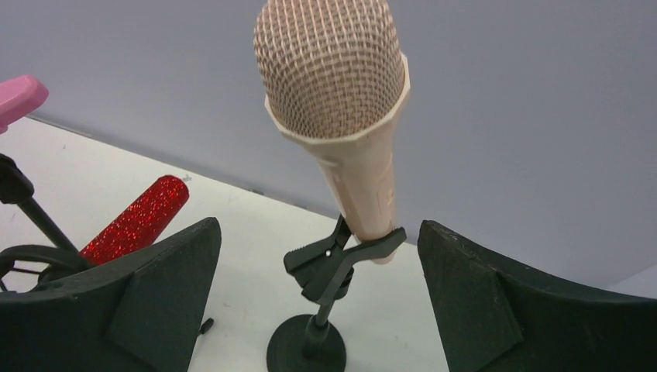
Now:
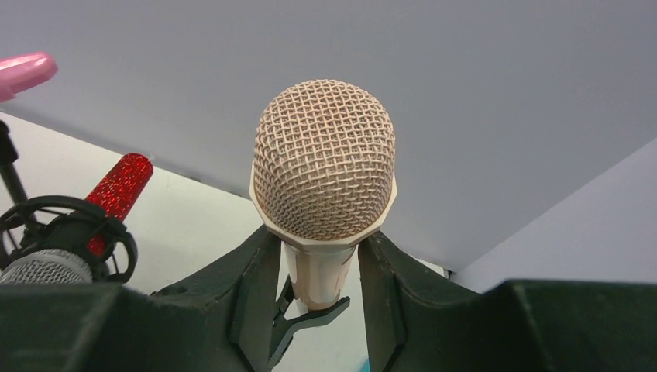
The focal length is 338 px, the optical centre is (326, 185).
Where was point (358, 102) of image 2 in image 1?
moved
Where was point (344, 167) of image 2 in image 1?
moved
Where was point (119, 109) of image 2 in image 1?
[178, 125]
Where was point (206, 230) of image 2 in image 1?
[267, 248]
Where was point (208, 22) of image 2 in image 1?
[243, 18]
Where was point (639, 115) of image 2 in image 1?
out of view
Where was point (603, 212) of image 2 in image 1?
out of view
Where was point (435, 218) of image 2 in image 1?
[547, 231]
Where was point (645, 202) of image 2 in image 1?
out of view
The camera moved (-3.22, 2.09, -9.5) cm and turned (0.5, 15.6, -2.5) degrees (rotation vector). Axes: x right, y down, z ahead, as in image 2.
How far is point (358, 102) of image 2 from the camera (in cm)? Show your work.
In image 1: it moved, so can't triangulate
Depth by eye ≈ 9.0 cm
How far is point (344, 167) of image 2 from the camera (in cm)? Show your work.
In image 1: it moved, so can't triangulate
Depth by eye ≈ 8.3 cm
